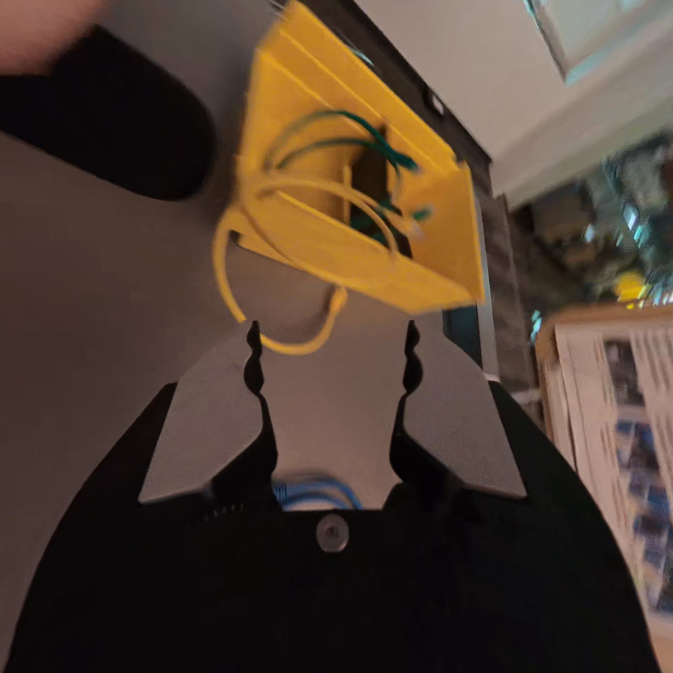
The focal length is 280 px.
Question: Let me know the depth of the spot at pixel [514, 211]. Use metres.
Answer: 3.225 metres

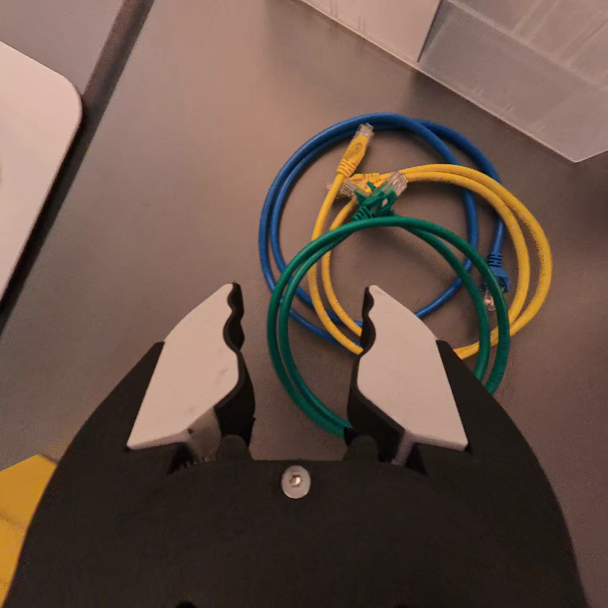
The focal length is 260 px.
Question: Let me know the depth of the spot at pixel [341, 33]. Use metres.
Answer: 0.189 metres

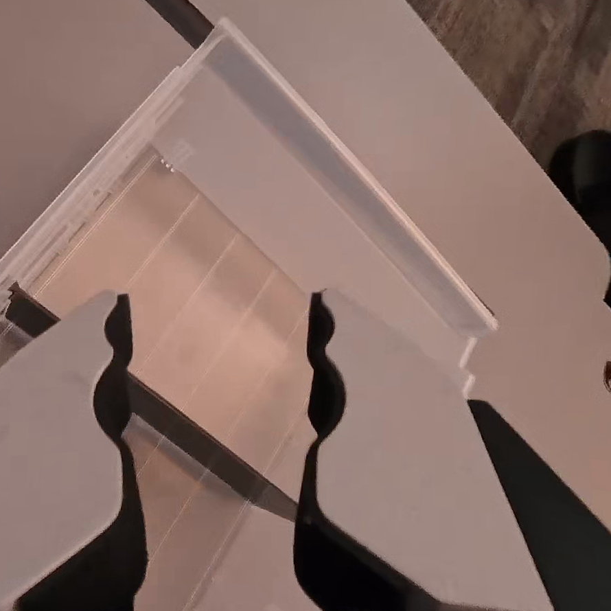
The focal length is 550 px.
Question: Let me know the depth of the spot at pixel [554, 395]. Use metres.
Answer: 0.538 metres

